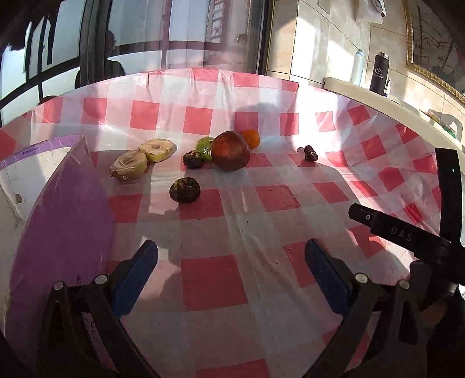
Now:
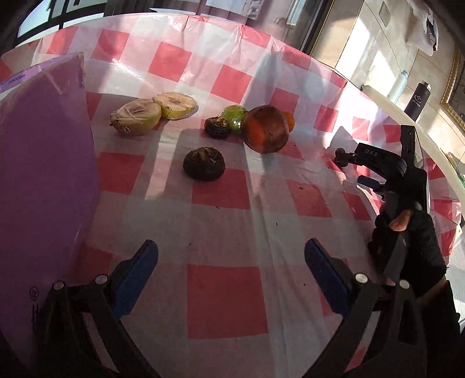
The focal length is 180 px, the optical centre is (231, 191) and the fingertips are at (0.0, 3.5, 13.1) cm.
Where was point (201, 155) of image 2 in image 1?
[180, 184]
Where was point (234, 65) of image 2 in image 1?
[195, 104]
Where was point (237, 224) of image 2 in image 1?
[215, 228]
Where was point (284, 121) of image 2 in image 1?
[242, 140]
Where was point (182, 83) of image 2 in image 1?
[159, 130]
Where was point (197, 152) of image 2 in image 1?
[177, 183]
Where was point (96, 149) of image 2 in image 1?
[105, 195]
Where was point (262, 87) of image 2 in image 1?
[224, 115]
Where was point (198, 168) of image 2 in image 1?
[179, 194]
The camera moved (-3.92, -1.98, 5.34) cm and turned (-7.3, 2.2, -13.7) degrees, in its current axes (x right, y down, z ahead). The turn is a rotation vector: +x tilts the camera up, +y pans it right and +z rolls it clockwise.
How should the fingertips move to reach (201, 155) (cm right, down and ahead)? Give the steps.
In image 1: (180, 184)
Lens distortion: too large to triangulate
Depth by eye ≈ 16.8 cm
Right of the camera ≈ -2.9 cm
Down from the camera ≈ -3.5 cm
Offset = (right, down, depth) − fingertips = (-2.9, -3.5, 16.8) − (0.0, 3.5, 13.1) = (-2.9, -7.0, 3.7) cm
Between the fingers? no
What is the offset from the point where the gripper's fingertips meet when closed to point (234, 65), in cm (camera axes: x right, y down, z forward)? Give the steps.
In image 1: (195, 104)
Lens distortion: too large to triangulate
Depth by eye ≈ 23.7 cm
Right of the camera ≈ 0.4 cm
Down from the camera ≈ -20.1 cm
Offset = (right, down, depth) − fingertips = (0.4, -20.1, 23.7) − (0.0, 3.5, 13.1) = (0.4, -23.6, 10.6) cm
Between the fingers? no
